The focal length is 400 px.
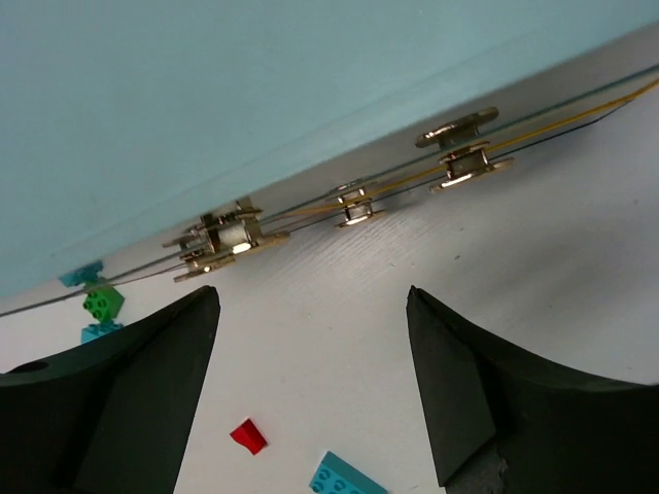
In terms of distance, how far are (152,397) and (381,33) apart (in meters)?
0.10

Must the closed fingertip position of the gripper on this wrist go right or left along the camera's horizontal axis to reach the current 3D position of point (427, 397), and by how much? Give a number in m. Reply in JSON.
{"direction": "right", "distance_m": 0.036}

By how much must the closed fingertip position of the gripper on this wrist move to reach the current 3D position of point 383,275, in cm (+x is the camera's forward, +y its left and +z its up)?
(18.6, -5.1, -0.2)

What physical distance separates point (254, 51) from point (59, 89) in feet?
0.23

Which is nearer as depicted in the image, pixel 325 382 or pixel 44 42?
pixel 44 42

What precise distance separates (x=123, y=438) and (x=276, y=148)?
0.239ft

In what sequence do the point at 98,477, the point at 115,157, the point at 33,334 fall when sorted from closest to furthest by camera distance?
the point at 98,477
the point at 115,157
the point at 33,334

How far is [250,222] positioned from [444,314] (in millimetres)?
72

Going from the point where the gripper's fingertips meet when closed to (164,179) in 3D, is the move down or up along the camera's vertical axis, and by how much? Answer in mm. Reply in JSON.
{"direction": "up", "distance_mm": 37}

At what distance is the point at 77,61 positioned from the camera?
121 millimetres

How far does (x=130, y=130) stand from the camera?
11.7cm

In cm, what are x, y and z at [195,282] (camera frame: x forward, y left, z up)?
(40.8, 13.6, -3.0)

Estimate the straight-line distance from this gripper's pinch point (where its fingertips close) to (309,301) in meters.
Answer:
0.22

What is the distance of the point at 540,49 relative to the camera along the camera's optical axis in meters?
0.08

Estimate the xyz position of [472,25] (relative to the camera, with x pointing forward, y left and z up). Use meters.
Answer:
(0.080, -0.029, 0.046)

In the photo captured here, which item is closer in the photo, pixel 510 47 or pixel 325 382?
pixel 510 47

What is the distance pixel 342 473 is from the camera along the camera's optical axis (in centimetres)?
36.3

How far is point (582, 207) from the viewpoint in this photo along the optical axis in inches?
10.85

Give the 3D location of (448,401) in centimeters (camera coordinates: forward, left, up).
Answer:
(10.3, -3.0, -3.8)

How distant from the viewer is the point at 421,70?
85 millimetres

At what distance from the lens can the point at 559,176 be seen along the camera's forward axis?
27.8cm

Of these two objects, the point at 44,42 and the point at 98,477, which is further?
the point at 44,42

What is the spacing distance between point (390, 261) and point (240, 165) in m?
0.24

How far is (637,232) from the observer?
0.27 meters

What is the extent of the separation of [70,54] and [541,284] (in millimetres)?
301

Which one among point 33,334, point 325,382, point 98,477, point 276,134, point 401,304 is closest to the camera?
point 98,477

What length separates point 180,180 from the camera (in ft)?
0.37
